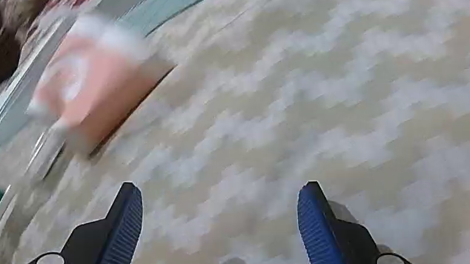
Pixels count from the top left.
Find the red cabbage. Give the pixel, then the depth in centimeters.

The camera can't see the red cabbage from here.

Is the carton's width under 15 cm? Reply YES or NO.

YES

